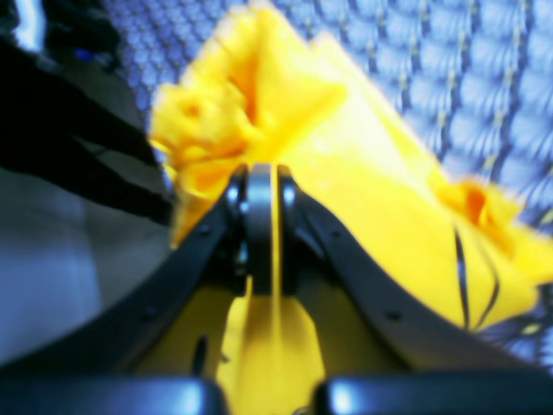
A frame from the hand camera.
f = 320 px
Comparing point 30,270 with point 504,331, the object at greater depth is point 30,270.
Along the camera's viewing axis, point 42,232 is 135.0 centimetres out.
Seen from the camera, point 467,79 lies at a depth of 19.1 centimetres.
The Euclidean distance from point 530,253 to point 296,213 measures 12.8 centimetres.
